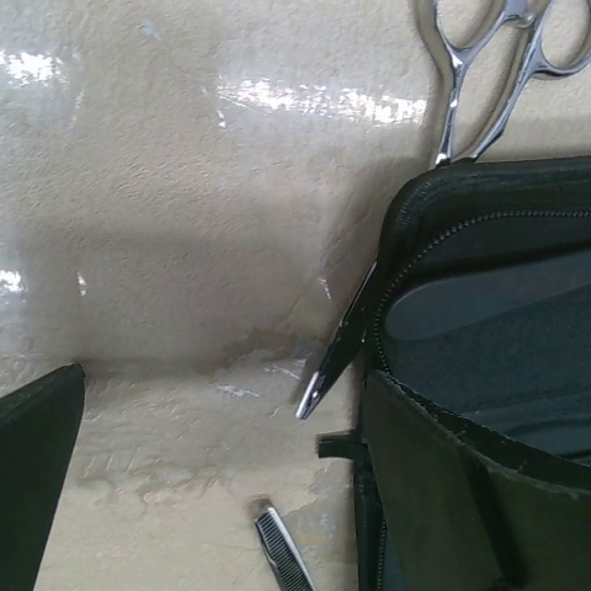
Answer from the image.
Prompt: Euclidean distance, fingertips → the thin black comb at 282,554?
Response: 9.0 centimetres from the fingertips.

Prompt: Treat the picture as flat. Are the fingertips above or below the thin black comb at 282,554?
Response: In the picture, the fingertips are above the thin black comb at 282,554.

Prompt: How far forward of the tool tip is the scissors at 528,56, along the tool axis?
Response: It's 5.8 centimetres.

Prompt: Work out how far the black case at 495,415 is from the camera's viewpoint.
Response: Maybe 17.4 centimetres.

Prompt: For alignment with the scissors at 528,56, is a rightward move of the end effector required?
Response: Yes

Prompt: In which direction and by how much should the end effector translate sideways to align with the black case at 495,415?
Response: Estimate: 9.8 centimetres to the right.

